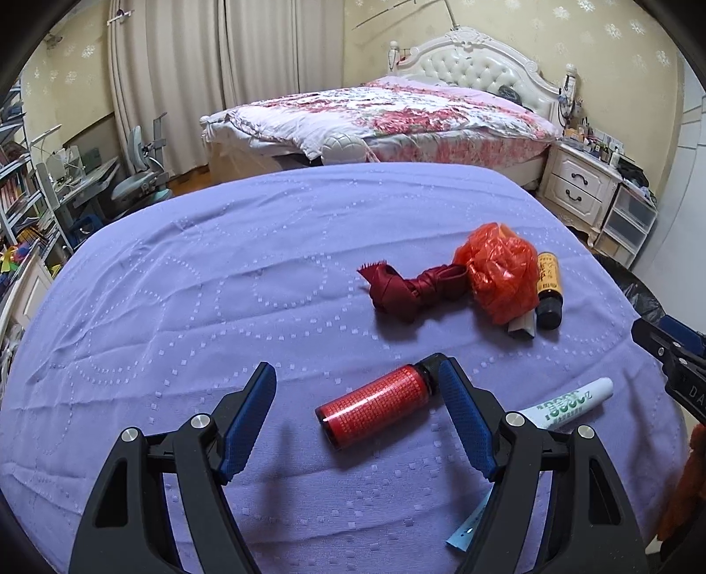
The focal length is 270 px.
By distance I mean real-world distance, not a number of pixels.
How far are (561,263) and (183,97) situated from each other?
2.863 meters

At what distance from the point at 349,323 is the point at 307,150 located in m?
0.487

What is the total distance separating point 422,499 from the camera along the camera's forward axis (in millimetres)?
97

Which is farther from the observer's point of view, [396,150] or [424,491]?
[396,150]

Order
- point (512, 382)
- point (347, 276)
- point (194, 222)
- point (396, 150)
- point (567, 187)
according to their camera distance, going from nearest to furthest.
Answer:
point (512, 382), point (347, 276), point (194, 222), point (396, 150), point (567, 187)

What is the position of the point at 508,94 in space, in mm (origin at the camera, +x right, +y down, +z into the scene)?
(1136, -1516, 1364)

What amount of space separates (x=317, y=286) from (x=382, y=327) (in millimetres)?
57

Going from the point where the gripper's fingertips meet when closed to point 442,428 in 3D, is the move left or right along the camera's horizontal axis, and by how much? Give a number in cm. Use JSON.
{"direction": "right", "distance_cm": 4.4}

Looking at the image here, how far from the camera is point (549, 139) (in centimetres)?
106.0

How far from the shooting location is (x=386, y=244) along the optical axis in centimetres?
22.3

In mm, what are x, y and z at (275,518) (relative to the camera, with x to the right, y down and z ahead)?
(-38, 103, 90)

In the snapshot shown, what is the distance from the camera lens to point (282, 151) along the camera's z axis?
614 millimetres

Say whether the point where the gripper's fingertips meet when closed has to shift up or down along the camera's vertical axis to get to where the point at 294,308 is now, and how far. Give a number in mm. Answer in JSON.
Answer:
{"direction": "up", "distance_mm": 27}

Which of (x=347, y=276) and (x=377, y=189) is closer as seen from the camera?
(x=347, y=276)

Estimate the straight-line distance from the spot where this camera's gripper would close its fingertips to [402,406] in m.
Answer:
0.030

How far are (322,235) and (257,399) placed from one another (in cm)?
16.9

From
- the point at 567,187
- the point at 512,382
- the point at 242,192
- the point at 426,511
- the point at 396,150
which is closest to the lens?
the point at 426,511

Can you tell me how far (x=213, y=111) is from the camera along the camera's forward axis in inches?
72.62

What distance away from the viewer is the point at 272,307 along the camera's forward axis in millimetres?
178

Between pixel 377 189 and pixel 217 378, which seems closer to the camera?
pixel 217 378

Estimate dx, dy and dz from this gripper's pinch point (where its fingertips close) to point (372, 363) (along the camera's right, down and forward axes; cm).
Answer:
(0.9, 0.2, 1.8)

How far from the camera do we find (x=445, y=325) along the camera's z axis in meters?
0.165

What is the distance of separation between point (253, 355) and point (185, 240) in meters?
0.178

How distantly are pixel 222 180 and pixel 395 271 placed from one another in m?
1.990

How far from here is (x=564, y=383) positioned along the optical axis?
129mm

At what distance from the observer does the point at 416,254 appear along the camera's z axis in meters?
0.213

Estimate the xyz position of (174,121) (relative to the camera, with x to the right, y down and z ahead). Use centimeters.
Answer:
(-167.9, -161.3, 166.4)
